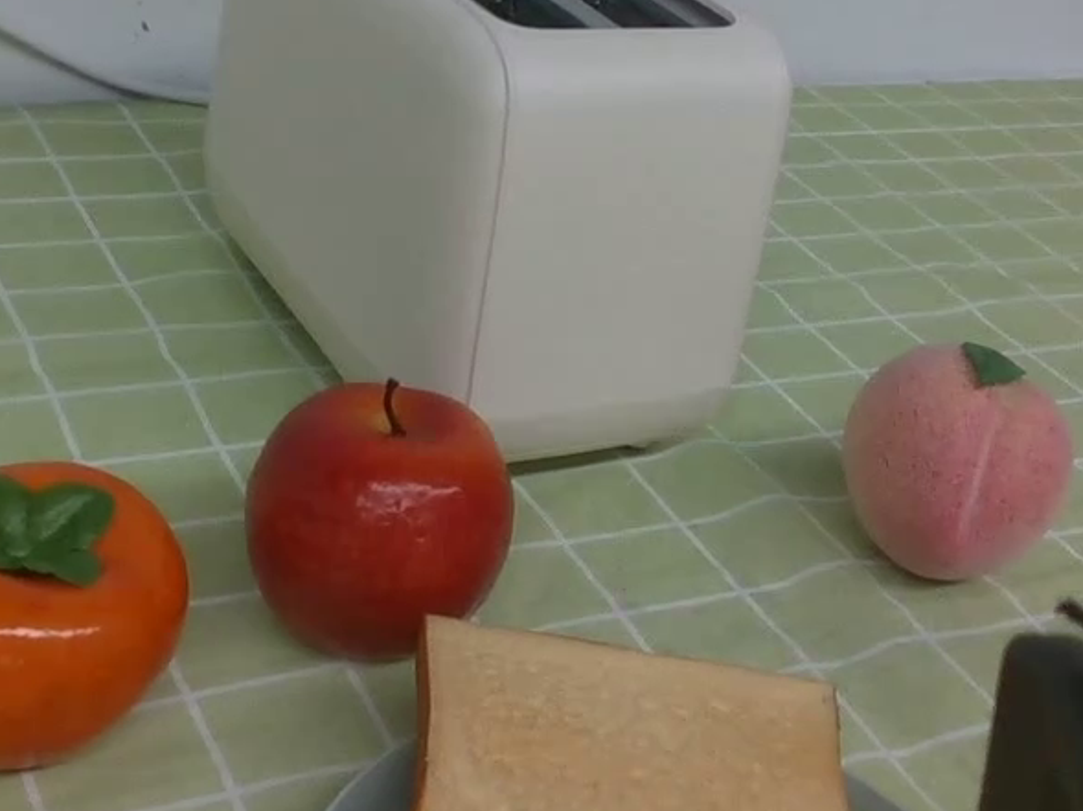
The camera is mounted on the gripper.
To pick up the pink peach, how wide is it across (metres)? Return JSON. Answer: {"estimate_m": 0.075}
How far is the pink peach from where the picture was taken (metres)? Return JSON. Answer: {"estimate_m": 0.541}
